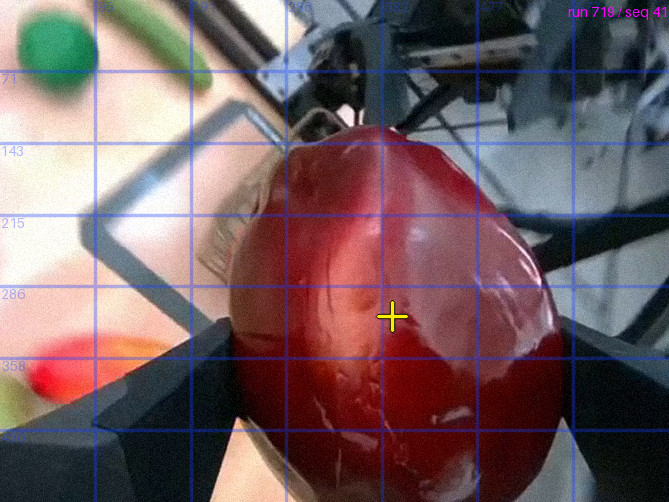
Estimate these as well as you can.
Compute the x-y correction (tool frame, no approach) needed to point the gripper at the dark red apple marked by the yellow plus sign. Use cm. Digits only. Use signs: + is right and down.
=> (-0.4, -2.0)
